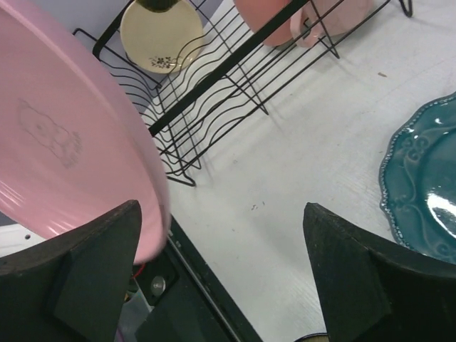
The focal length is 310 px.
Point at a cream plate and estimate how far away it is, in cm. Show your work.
Location: (162, 35)
Edges: (121, 38), (203, 35)
Span in the image = sqrt((203 - 121)**2 + (38 - 35)**2) = 82 px
Actual span ~ 15.2 cm
Distance from the camera = focal length * actual span / span in the image = 310 * 15.2 / 82 = 57.5 cm
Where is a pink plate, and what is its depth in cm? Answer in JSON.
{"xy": [33, 137], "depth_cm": 20.0}
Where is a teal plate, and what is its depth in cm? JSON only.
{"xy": [455, 174], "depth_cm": 30.1}
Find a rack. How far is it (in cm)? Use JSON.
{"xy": [197, 95], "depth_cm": 35.0}
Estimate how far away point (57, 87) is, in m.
0.16
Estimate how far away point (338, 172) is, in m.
0.38
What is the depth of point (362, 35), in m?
0.42
